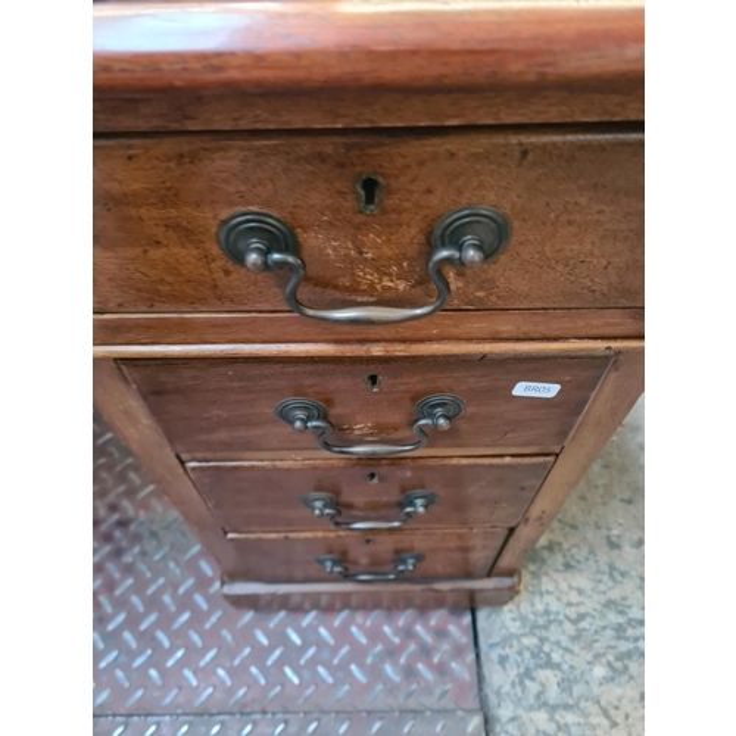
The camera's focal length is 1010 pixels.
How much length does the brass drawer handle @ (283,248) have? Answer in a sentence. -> Along its longest axis, the brass drawer handle @ (283,248) measures 11.5 centimeters.
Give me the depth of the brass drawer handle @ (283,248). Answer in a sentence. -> From the viewpoint of this photo, the brass drawer handle @ (283,248) is 43.2 centimeters away.
